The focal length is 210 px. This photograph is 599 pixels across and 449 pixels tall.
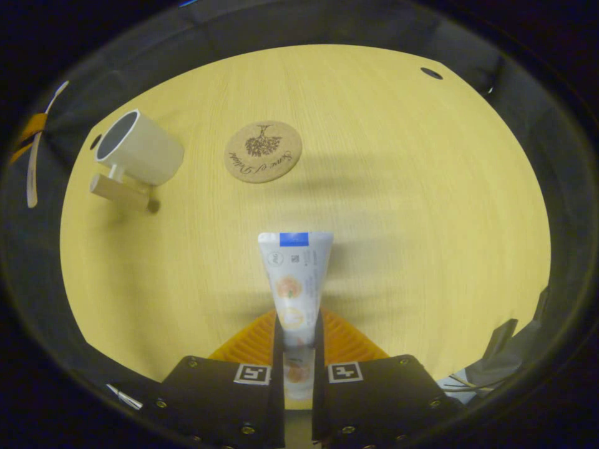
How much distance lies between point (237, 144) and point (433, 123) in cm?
30.0

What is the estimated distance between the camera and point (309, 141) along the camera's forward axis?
0.244m

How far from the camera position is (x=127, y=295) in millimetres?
216

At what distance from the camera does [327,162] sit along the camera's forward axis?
9.20 inches

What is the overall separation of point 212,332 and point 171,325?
0.068m

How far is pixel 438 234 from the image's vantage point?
7.98 inches

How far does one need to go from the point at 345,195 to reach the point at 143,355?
0.415m

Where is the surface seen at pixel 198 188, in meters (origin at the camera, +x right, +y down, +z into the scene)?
(-0.127, -0.055, 0.237)

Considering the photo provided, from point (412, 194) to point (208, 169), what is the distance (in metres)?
0.255

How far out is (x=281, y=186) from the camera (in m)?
0.230

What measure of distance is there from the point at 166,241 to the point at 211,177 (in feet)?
0.363

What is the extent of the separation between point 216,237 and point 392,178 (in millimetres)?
220

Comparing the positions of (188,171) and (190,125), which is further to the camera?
(190,125)

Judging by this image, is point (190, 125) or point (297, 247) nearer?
point (297, 247)

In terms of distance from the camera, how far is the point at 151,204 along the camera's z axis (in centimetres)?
23.9

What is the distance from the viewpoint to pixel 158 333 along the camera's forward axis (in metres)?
0.198

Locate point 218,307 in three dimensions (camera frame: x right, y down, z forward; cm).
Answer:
(-9.1, 10.4, 20.1)

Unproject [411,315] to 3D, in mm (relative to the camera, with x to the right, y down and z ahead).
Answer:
(128, 112, 184)

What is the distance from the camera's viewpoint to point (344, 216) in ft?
0.709

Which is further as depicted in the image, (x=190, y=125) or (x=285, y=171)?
(x=190, y=125)

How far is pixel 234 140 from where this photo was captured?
0.252 metres

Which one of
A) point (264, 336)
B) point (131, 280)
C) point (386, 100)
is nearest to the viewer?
point (264, 336)

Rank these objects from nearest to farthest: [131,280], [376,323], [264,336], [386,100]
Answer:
1. [264,336]
2. [376,323]
3. [131,280]
4. [386,100]
